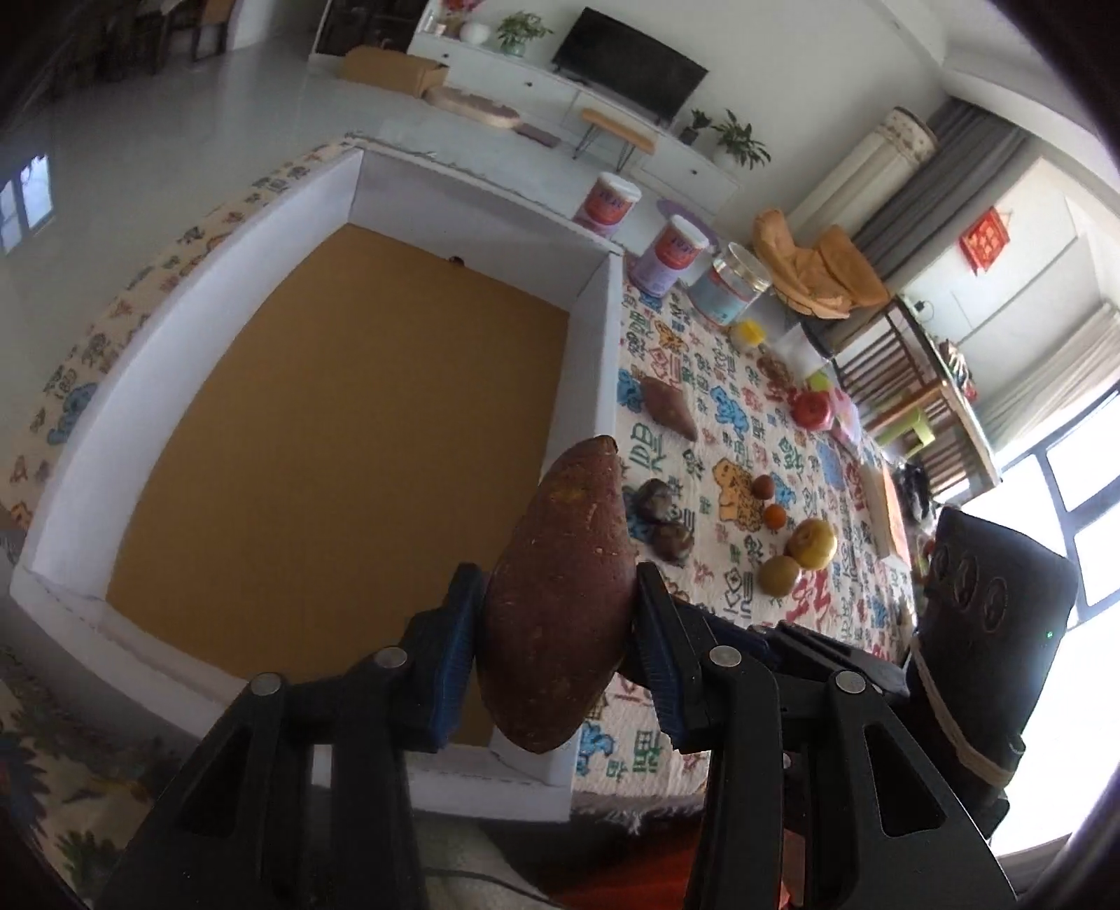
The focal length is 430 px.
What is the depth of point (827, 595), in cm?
48.4
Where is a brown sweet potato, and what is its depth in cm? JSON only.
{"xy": [558, 607], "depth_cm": 9.7}
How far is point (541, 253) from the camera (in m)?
0.418
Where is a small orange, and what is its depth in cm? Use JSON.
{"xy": [771, 516], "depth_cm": 47.1}
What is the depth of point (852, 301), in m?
1.896
